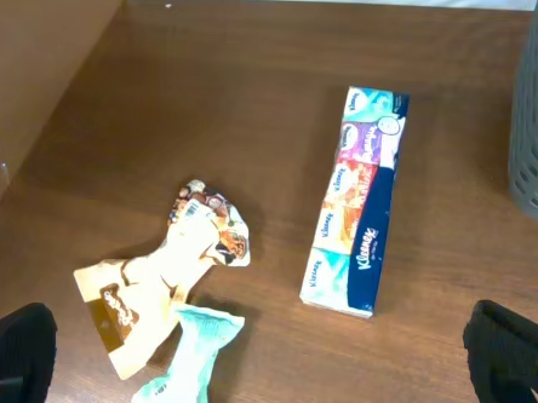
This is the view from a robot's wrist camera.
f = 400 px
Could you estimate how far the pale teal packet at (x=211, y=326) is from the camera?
~42.9 centimeters.
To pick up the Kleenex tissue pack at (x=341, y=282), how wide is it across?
~6.9 centimeters.
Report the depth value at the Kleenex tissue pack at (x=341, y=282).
~39.3 centimeters.
